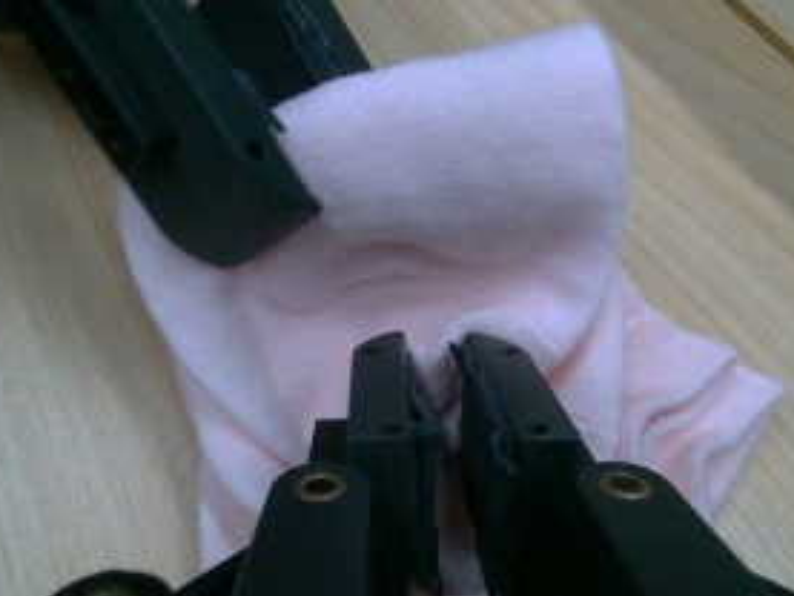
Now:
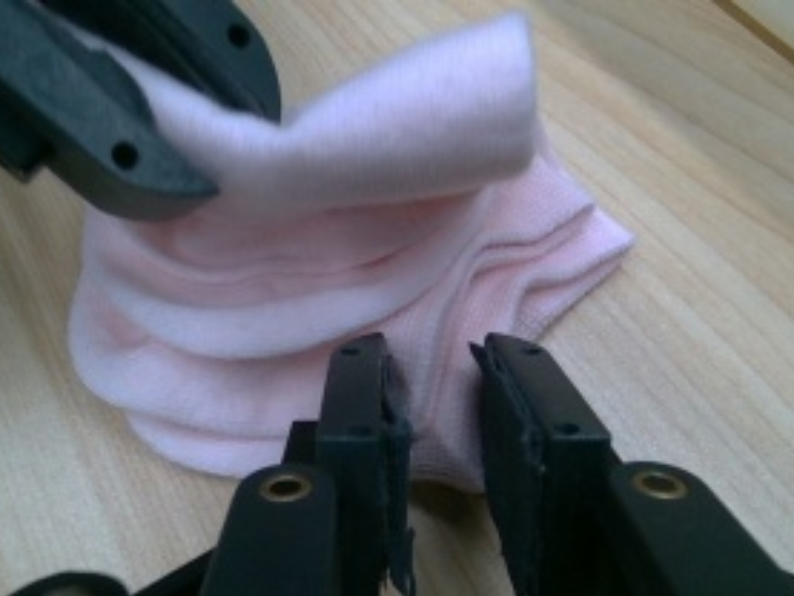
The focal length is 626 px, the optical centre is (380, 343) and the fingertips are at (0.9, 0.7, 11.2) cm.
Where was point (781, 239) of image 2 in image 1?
out of view
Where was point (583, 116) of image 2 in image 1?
[736, 228]
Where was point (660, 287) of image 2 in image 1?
out of view
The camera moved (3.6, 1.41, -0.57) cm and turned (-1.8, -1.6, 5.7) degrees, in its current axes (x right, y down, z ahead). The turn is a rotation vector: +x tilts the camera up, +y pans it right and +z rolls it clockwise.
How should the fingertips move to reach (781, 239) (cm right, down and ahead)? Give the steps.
Same point in image 1: out of view, so can't triangulate
Depth ~ 13.2 cm
Right of the camera = (x - centre x) * depth / focal length = (781 - 380) * 13.2 / 626 = 8.5 cm
Down from the camera = (y - centre y) * depth / focal length = (239 - 343) * 13.2 / 626 = -2.2 cm
Offset = (right, down, depth) - fingertips = (8.5, -2.2, 13.2) - (0.9, 0.7, 11.2) = (7.6, -2.9, 2.0) cm
Between the fingers? no
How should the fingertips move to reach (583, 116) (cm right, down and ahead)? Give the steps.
Same point in image 1: (736, 228)
Lens distortion: small
Corrected for the turn = (736, 228) rotated by (1.8, 1.6, -5.7) degrees = (748, 169)
Parallax in x = 748 - 583 = 165 px
Pixels from centre = 748 - 380 = 368 px
Depth = (focal length * move right - pixels from centre * move ahead) / parallax = (626 * 3.6 - 368 * (-0.57)) / 165 = (2253.6 - (-209.76)) / 165 = 2463.36 / 165 = 14.9 cm
Right of the camera = (x - centre x) * depth / focal length = (583 - 380) * 14.9 / 626 = 4.8 cm
Down from the camera = (y - centre y) * depth / focal length = (116 - 343) * 14.9 / 626 = -5.4 cm
Offset = (right, down, depth) - fingertips = (4.8, -5.4, 14.9) - (0.9, 0.7, 11.2) = (3.9, -6.1, 3.7) cm
Between the fingers? no
